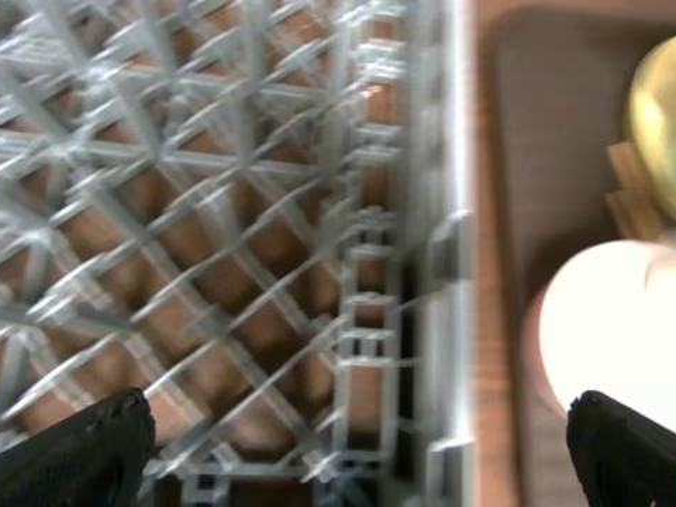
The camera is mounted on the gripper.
Query: Determine the distance from the point at (16,306) to the point at (2,244). (Unit: cm)
Result: ~3.7 centimeters
Query: Depth to the point at (2,244), please. (Unit: cm)
Result: ~26.2 centimeters
Query: What's the depth of the point at (534,103) in this frame (cm)?
Result: ~34.0 centimeters
Query: how far is it the point at (534,103) to the point at (113,366)
(Unit: cm)
Result: ~33.7 centimeters
